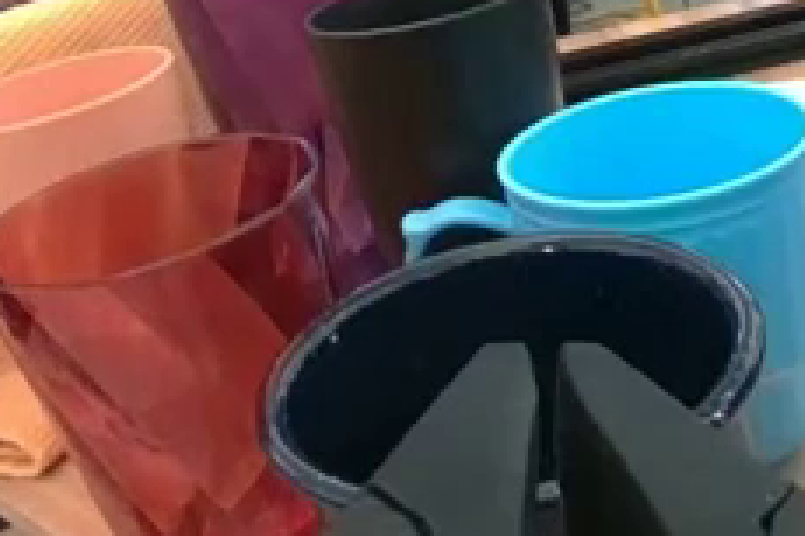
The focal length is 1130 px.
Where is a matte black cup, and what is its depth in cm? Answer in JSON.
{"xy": [439, 43], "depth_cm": 32.6}
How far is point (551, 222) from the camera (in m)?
0.29
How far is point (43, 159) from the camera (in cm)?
32.2
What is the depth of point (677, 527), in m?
0.07
